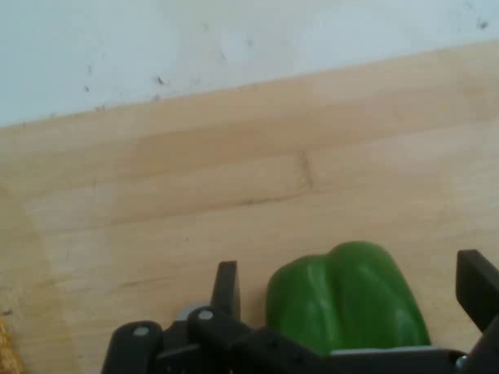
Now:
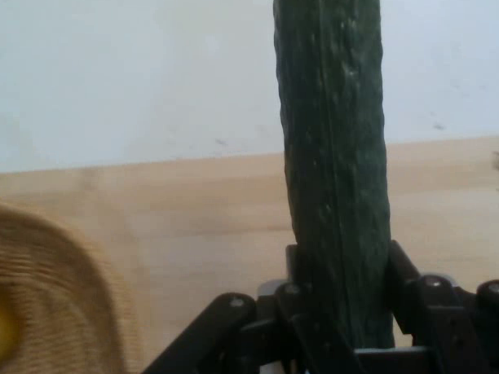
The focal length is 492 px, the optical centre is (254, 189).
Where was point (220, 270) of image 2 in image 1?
[168, 271]
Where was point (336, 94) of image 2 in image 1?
out of view
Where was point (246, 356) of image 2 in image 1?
moved
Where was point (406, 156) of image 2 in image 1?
[437, 71]
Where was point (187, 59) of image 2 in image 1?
out of view
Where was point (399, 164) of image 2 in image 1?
[427, 85]
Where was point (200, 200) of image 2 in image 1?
[134, 170]
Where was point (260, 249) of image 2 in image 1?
[227, 235]
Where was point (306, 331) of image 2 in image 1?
on the gripper
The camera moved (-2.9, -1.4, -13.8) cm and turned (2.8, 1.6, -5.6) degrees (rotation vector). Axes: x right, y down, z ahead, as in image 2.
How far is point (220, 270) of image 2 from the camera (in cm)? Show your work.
Same point in image 1: (168, 271)
Lens distortion: small
With the camera's turn undone = (168, 271) rotated by (-2.8, -1.6, 5.6) degrees = (144, 287)
Disparity in x = 144 - 220 = -76 px
Pixels from centre = 144 - 254 = -110 px
Depth = (focal length * move right - pixels from centre * move ahead) / disparity = (492 * (-2.9) - (-110) * (-13.8)) / (-76) = (-1426.8 - 1518) / (-76) = -2944.8 / (-76) = 38.7 cm
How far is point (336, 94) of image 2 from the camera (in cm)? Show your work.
Same point in image 1: out of view, so can't triangulate
Depth by eye: about 14.9 cm
